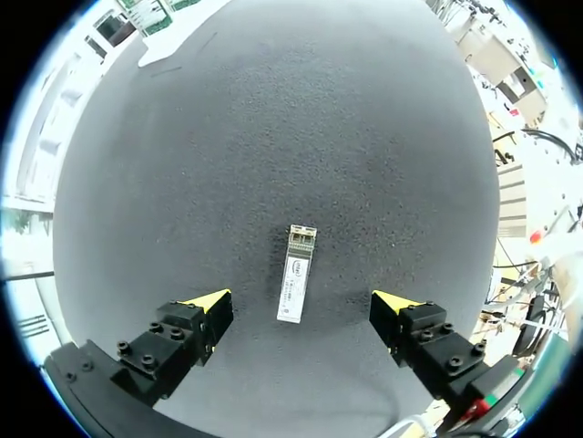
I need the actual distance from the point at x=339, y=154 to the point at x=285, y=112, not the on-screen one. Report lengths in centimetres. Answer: Around 4.8 centimetres.
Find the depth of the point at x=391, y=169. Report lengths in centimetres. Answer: It's roughly 11.3 centimetres from the lens.
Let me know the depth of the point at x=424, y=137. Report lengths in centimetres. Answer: It's roughly 11.4 centimetres from the lens.
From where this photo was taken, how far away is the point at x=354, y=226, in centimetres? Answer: About 11.2 centimetres from the camera.
